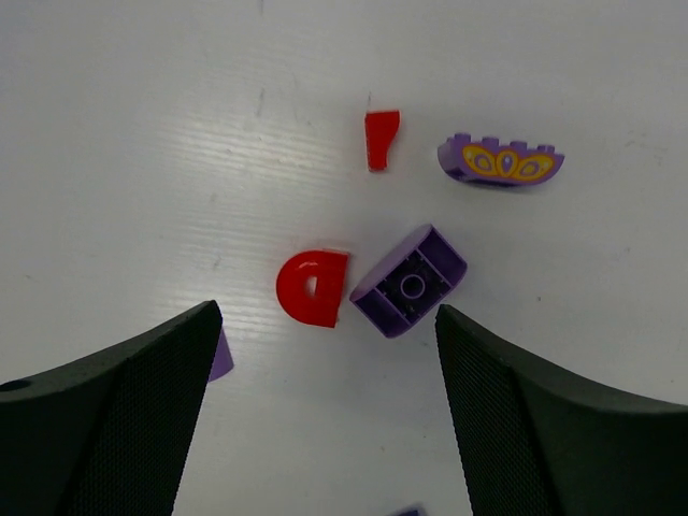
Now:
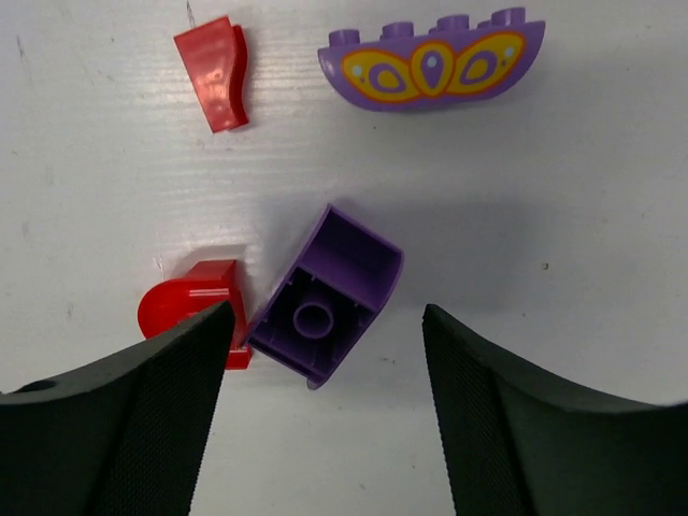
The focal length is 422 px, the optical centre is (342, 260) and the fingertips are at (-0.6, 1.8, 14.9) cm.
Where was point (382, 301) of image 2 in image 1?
[454, 285]
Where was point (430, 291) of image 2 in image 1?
[479, 291]
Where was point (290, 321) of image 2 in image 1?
[398, 286]
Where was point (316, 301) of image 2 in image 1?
[417, 275]
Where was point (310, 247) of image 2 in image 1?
[421, 243]
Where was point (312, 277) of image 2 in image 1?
[421, 258]
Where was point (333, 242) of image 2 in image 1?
[426, 247]
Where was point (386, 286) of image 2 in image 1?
[455, 279]
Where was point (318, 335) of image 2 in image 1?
[413, 297]
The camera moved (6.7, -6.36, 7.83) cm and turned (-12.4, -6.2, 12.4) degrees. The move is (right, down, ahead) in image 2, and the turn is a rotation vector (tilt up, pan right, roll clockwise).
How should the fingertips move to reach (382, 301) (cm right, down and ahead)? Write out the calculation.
Same point in image 1: (454, 285)
Lens distortion: small
Without the rotation = (454, 285) rotated by (12.4, 6.2, -12.4) degrees = (500, 162)
Shift in y = 162 − 301 = -139 px
Pixels from centre = 162 − 260 = -98 px
Depth = (focal length × move down − pixels from centre × move ahead) / shift = (422 × (-6.36) − (-98) × 7.83) / (-139) = (-2683.92 − (-767.34)) / (-139) = -1916.58 / (-139) = 13.8 cm
Right of the camera = (x − centre x) × depth / focal length = (382 − 342) × 13.8 / 422 = 1.3 cm
Down from the camera = (y − centre y) × depth / focal length = (301 − 260) × 13.8 / 422 = 1.3 cm
Offset = (right, down, depth) − fingertips = (1.3, 1.3, 13.8) − (-0.6, 1.8, 14.9) = (1.9, -0.5, -1.1) cm
Between the fingers? maybe
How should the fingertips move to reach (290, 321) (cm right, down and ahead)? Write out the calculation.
Same point in image 1: (398, 286)
Lens distortion: small
Without the rotation = (398, 286) rotated by (12.4, 6.2, -12.4) degrees = (441, 176)
Shift in x = 441 − 290 = 151 px
Pixels from centre = 441 − 342 = 99 px
Depth = (focal length × move right − pixels from centre × move ahead) / shift = (422 × 6.7 − 99 × 7.83) / 151 = (2827.4 − 775.17) / 151 = 2052.23 / 151 = 13.6 cm
Right of the camera = (x − centre x) × depth / focal length = (290 − 342) × 13.6 / 422 = -1.7 cm
Down from the camera = (y − centre y) × depth / focal length = (321 − 260) × 13.6 / 422 = 2.0 cm
Offset = (right, down, depth) − fingertips = (-1.7, 2.0, 13.6) − (-0.6, 1.8, 14.9) = (-1.1, 0.2, -1.3) cm
Between the fingers? yes
